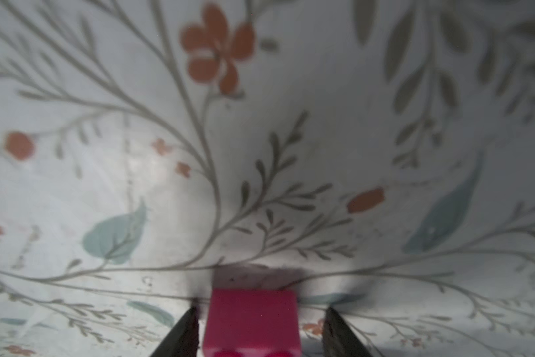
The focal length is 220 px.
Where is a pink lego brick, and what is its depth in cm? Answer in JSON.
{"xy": [251, 345], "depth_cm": 7.0}
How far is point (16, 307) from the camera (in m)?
0.09
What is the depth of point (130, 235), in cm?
6.8
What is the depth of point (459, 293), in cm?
8.4
